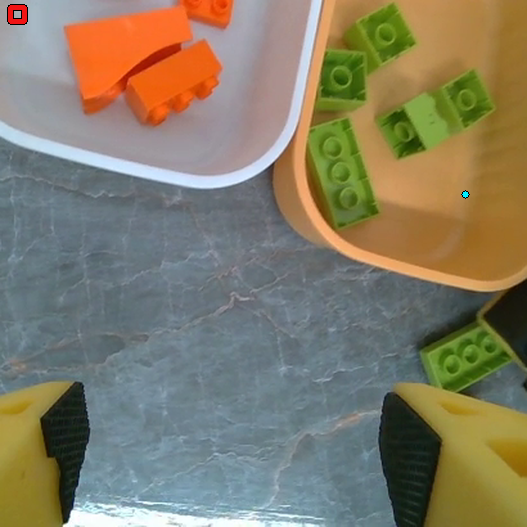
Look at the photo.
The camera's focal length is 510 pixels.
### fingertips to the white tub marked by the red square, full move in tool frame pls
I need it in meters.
0.12 metres left, 0.05 metres up and 0.22 metres forward

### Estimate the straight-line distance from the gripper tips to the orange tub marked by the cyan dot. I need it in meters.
Roughly 0.29 metres

